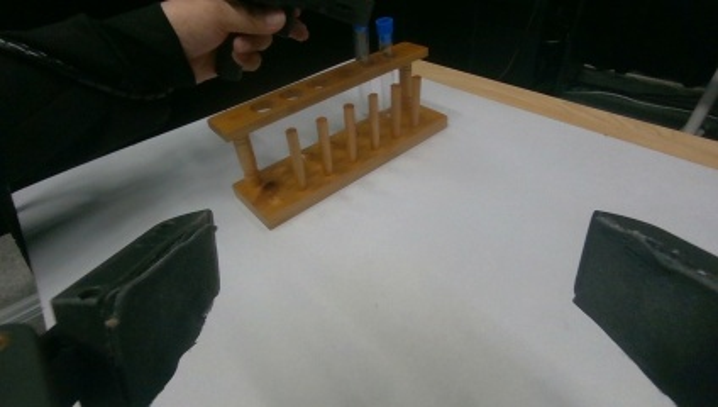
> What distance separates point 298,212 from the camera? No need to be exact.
33 centimeters
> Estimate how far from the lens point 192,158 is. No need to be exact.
42 centimeters
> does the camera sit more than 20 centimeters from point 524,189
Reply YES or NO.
YES
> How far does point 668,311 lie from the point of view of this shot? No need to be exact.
7 centimeters
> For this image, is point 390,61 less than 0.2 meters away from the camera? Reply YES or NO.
NO
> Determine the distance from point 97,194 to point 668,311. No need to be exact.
46 centimeters
